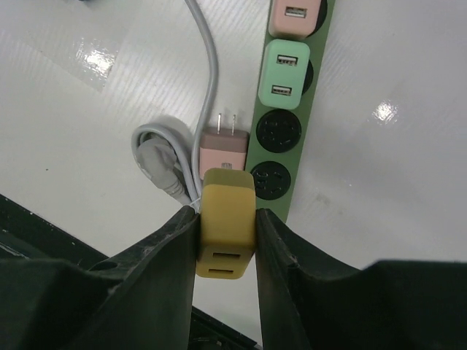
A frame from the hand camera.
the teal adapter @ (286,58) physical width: 2.7 cm
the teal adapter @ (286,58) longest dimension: 3.9 cm
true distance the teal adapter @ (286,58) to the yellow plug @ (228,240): 11.4 cm
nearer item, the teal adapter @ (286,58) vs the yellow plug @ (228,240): the yellow plug
